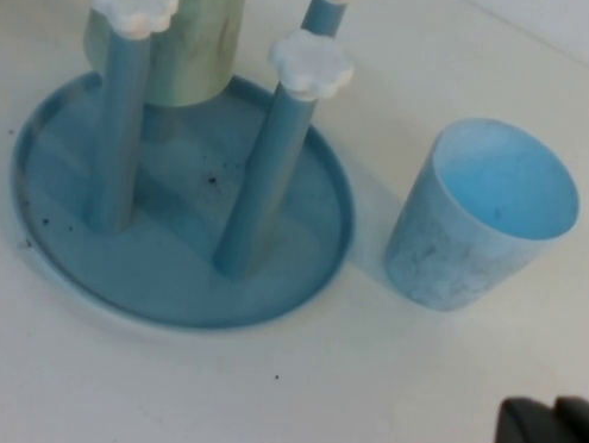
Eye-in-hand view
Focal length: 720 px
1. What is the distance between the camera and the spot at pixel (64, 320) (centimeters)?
33 centimeters
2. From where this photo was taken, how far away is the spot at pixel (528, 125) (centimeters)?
54 centimeters
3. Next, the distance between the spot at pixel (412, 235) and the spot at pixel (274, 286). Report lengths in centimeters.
8 centimeters
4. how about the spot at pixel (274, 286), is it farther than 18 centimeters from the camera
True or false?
true
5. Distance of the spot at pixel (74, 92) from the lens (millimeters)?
414 millimeters
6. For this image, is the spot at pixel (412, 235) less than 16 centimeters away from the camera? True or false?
false
